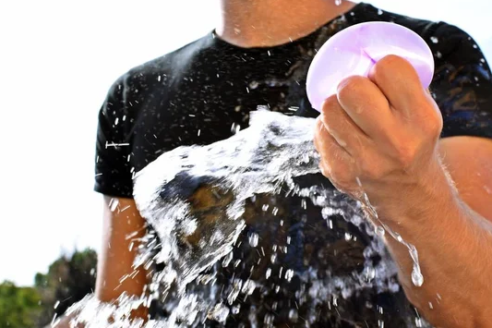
* **the pink water balloon located at (365, 56) actual length:** 9.0 cm.
* **distance camera to the pink water balloon located at (365, 56):** 72.1 cm.
